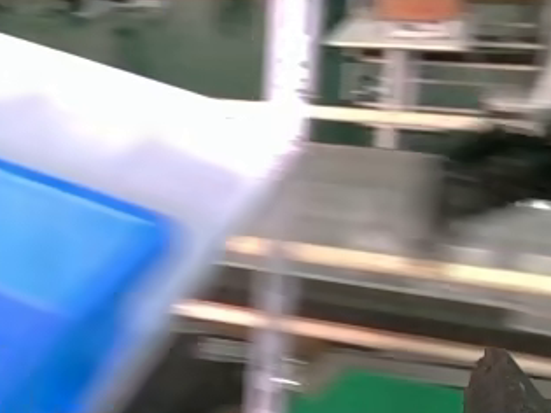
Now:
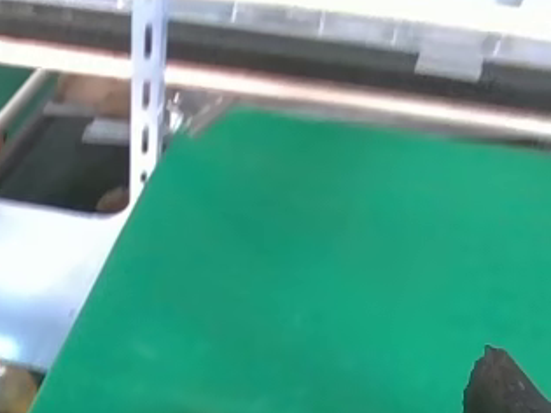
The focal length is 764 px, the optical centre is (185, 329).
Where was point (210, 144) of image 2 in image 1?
[325, 407]
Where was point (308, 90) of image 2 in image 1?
[410, 342]
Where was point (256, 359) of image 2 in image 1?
out of view
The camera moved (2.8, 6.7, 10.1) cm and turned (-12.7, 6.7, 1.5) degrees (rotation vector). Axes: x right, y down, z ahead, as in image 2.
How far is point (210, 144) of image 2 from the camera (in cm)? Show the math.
Match in image 1: (325, 407)
Lens distortion: small
Corrected for the turn = (325, 407) rotated by (12.7, -6.7, -1.5) degrees = (234, 234)
Disparity in y = 234 - 144 = 90 px
Pixels from centre = 234 - 329 = -95 px
Depth = (focal length * move down - pixels from centre * move ahead) / disparity = (764 * 6.7 - (-95) * 10.1) / 90 = (5118.8 - (-959.5)) / 90 = 6078.3 / 90 = 67.5 cm
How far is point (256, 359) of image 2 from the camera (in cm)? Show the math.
Match in image 1: out of view, so can't triangulate
Depth: about 48.4 cm
